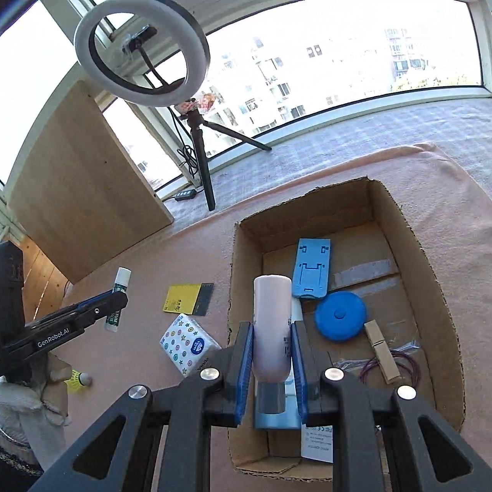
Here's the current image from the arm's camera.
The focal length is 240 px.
Verify: width of the blue holder at (309, 282) > 5 centimetres?
A: Yes B: No

B

Along the viewing direction, how far away is the blue holder at (309, 282)?
A: 24 centimetres B: 38 centimetres

A

